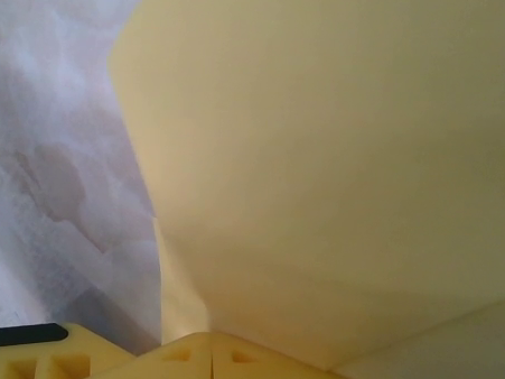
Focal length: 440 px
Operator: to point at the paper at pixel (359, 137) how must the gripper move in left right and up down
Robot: Right 1.7 centimetres, then up 5.4 centimetres.
